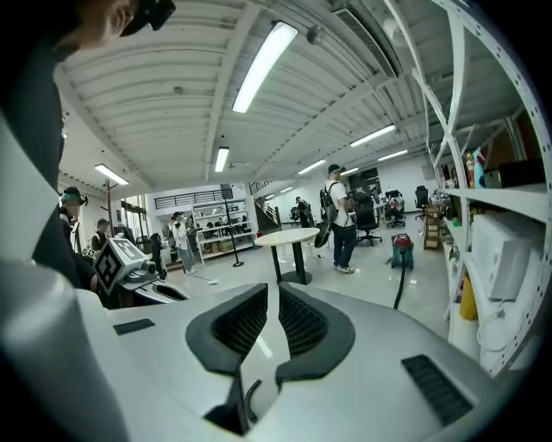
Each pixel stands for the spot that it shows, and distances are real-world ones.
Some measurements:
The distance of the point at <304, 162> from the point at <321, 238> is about 4.0 metres.
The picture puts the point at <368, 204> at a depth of 3.0 metres.
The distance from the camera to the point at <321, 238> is 1.9 metres.
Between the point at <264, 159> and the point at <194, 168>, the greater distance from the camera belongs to the point at <264, 159>.
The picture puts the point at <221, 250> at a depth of 4.3 metres.
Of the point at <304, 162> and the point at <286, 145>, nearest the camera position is the point at <286, 145>.
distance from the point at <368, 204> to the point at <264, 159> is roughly 3.4 metres
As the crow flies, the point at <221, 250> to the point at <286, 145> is 3.9 metres.
